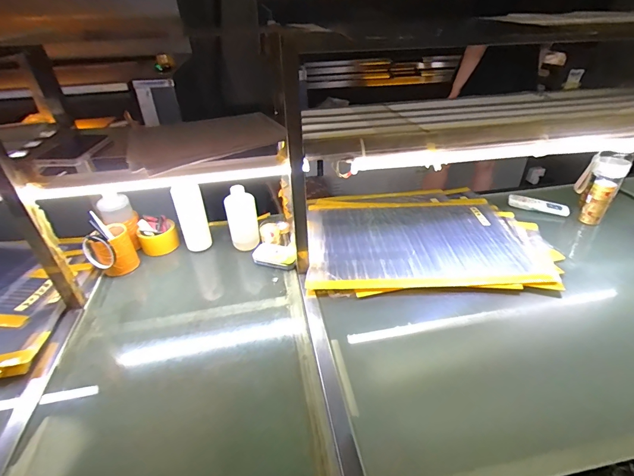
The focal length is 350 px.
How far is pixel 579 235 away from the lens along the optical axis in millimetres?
1023

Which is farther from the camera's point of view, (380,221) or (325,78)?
(325,78)

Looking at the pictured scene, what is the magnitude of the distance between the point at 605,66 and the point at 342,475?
2.60m

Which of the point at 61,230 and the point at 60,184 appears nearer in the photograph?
the point at 60,184

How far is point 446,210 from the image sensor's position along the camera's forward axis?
1.04 m

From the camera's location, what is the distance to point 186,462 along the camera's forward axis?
19.81 inches

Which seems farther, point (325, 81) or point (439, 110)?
point (325, 81)

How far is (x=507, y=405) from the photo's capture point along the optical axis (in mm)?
738

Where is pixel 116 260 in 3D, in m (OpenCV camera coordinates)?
(-0.430, 0.049, 0.753)

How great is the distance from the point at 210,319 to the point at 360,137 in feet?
1.58

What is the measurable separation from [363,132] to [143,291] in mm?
576

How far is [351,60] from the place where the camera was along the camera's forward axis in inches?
75.18

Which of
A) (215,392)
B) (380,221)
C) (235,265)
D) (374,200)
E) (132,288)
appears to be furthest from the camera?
(374,200)

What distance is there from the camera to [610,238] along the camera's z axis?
1076 mm

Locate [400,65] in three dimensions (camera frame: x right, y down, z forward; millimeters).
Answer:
(499, -1028, 2091)

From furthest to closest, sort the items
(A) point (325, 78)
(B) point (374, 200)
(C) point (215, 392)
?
1. (A) point (325, 78)
2. (B) point (374, 200)
3. (C) point (215, 392)

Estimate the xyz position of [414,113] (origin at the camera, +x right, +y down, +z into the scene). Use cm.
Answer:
(24.3, -31.1, 87.5)

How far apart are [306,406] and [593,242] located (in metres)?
1.05

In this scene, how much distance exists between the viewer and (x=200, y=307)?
73.5 centimetres

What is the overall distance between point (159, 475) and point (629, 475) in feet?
2.13

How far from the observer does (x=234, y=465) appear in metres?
0.50

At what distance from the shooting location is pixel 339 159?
69.8 cm

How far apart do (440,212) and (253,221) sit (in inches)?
21.58
